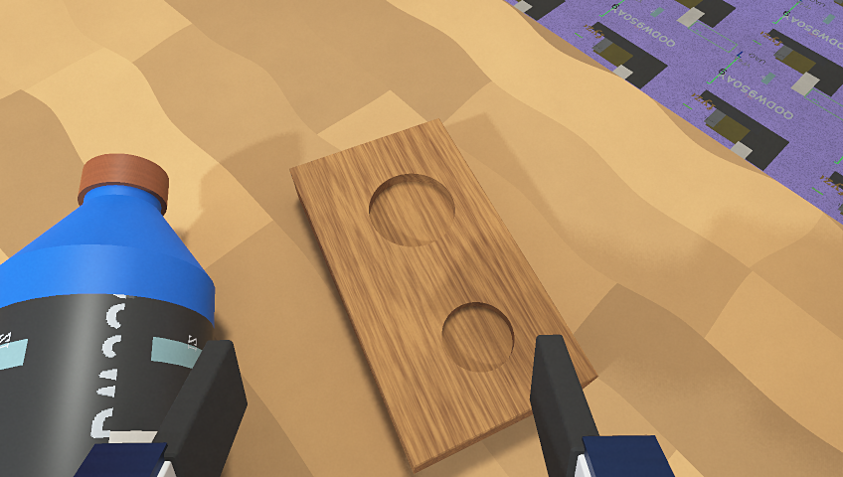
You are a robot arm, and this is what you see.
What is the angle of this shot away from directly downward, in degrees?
29°

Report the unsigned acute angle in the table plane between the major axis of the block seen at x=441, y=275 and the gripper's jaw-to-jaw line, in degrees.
66°

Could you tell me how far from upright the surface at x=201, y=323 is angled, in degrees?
10°

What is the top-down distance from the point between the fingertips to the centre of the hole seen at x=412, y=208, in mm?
82 mm

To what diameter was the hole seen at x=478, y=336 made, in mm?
27 mm

